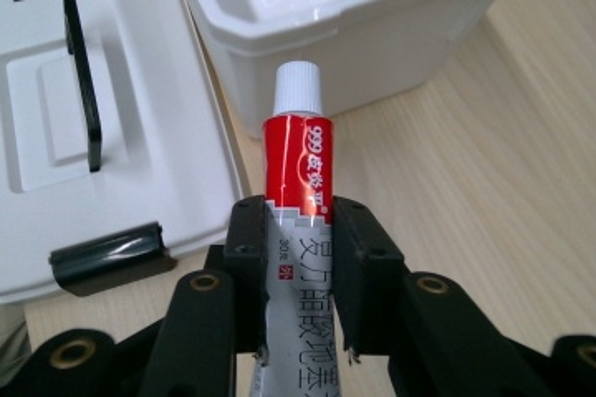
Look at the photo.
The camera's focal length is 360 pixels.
Query: On screen, is the box at (379, 43) positioned down or up compared with the red-and-white tube?
Result: up
Query: The box at (379, 43) is fixed in place. Closer to the camera or farther from it: which way does the red-and-white tube have to go to reach it?
Result: farther
Query: For moving the white lid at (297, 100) to the red-and-white tube, state the direction in the image: up or down.
Result: down
Query: Quick check: is the white lid narrow enough for fingers that open to 3 centimeters? Return a boolean.
Result: true
Query: Depth check: is the box at (379, 43) closer to or farther from the camera than the white lid is? Answer closer or farther.
Result: farther
